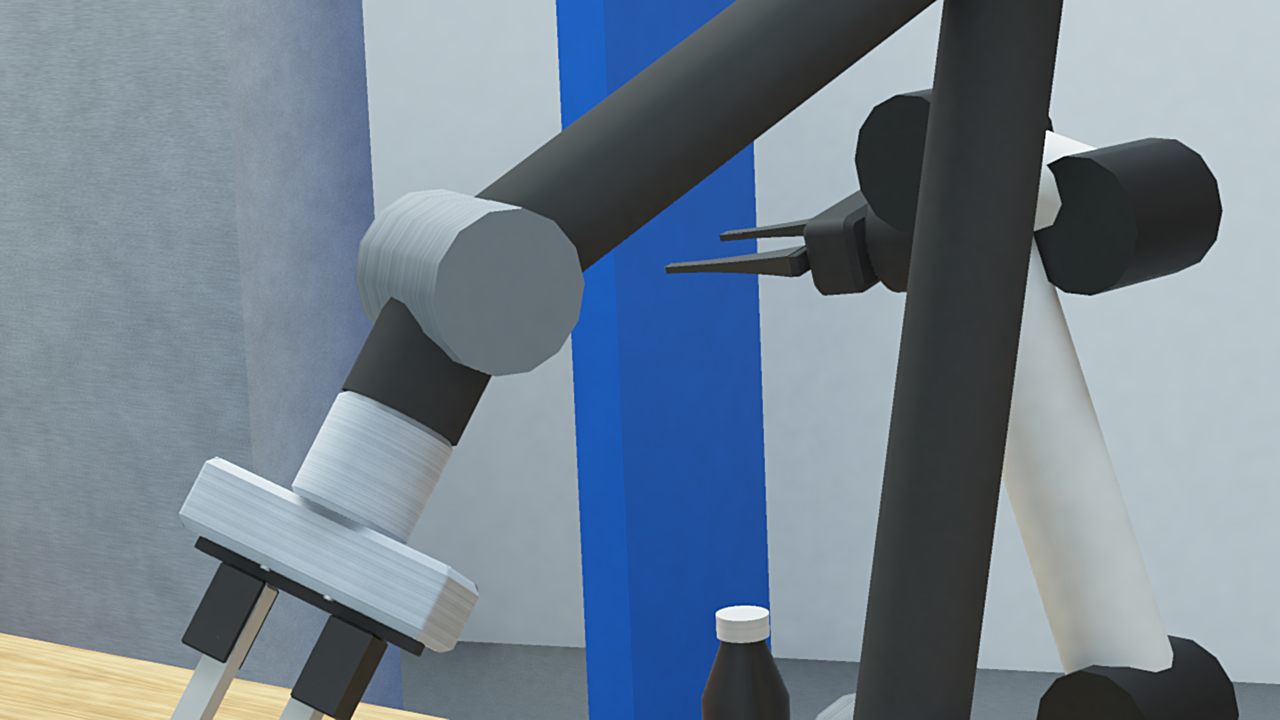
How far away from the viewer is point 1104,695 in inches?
67.51

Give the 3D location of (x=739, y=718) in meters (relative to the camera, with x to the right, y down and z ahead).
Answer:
(0.056, 0.202, 1.792)

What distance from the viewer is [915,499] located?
155.9 centimetres

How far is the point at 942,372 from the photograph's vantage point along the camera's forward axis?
5.085 ft

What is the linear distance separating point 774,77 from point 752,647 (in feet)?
1.441

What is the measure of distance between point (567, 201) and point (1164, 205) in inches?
17.10

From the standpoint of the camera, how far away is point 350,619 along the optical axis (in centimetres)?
140.9

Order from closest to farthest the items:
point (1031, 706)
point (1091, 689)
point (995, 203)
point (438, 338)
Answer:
point (438, 338) < point (995, 203) < point (1091, 689) < point (1031, 706)

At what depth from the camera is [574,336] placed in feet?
13.844

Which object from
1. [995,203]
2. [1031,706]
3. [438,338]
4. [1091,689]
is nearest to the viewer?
[438,338]

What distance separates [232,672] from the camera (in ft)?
4.673

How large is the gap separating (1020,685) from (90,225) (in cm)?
189.1

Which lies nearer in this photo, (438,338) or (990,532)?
(438,338)

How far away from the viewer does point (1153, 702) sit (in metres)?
1.710

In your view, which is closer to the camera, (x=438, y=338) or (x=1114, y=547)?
(x=438, y=338)

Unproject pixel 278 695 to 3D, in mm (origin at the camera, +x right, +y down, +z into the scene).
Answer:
(-255, 237, 2243)

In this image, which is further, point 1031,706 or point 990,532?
point 1031,706

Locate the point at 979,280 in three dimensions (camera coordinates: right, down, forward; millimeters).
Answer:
(165, -39, 1544)

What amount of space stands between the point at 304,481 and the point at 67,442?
9.388 feet

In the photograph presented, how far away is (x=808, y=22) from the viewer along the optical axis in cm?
147.7

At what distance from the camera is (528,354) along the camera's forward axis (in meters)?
1.419

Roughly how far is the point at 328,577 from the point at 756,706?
0.454 m

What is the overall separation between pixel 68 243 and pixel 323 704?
2.824m
